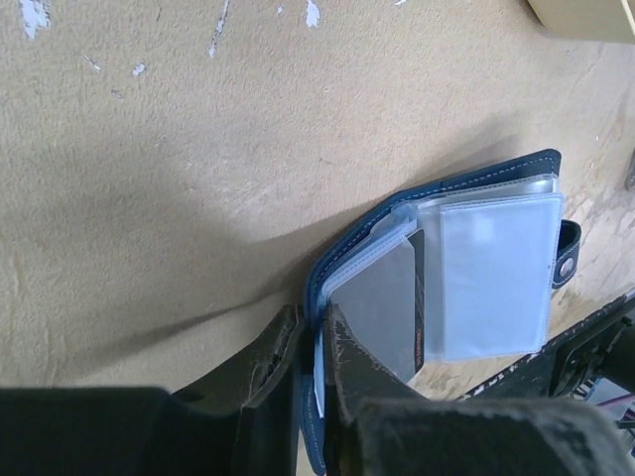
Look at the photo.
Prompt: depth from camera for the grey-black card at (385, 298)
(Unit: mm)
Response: 177 mm.

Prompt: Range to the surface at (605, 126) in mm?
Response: 262 mm.

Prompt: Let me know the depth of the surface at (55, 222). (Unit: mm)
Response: 111 mm.

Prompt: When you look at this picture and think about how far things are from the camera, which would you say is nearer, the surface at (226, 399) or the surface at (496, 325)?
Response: The surface at (226, 399).

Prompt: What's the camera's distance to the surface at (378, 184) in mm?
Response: 170 mm.

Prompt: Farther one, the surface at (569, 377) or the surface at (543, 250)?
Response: The surface at (569, 377).

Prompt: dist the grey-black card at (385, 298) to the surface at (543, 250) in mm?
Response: 75 mm.

